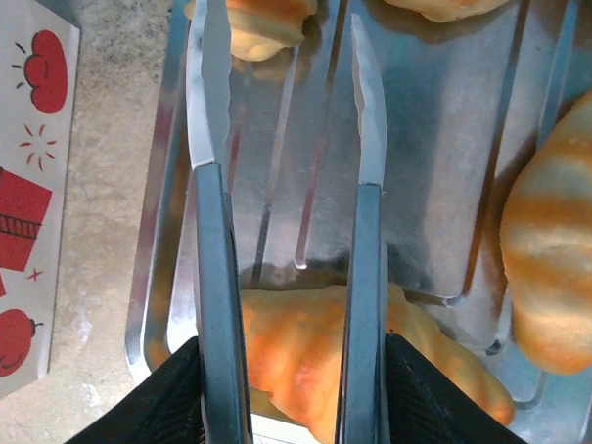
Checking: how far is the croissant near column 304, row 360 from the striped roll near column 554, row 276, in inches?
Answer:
4.3 in
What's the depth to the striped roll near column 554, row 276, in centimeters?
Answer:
15.7 cm
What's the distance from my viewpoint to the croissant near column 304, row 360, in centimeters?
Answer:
15.6 cm
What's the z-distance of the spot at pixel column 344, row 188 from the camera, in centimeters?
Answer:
20.0 cm
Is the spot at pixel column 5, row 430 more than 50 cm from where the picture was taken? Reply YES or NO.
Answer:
NO
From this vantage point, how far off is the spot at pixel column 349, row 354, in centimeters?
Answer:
8.4 cm
